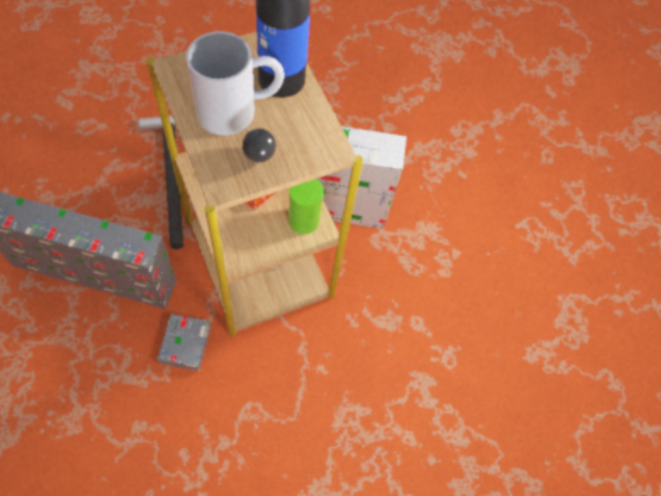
**Question:** What is the distance between the hammer at [170, 182] and the cylinder at [305, 206], measured point to point? Answer in a sentence.
**Answer:** It comes to 42.8 cm.

**Question:** How far away does the box at [184, 342] sit from the point where this was shot? Tell me briefly.
**Answer:** 108.0 cm.

**Question:** Is the cylinder at [305, 206] more in the foreground than the hammer at [170, 182]? Write 1 for yes and 0 for no.
**Answer:** 1

**Question:** How far away does pixel [123, 268] sit from the point where this was shot? Tell me briefly.
**Answer:** Roughly 100.3 cm from the viewpoint.

**Question:** So how far away from us is pixel [261, 280] in this picture? Tell me briefly.
**Answer:** Maybe 115.7 cm.

**Question:** please estimate depth for pixel [367, 220]
Answer in a sentence.
**Answer:** Its depth is about 121.5 cm.

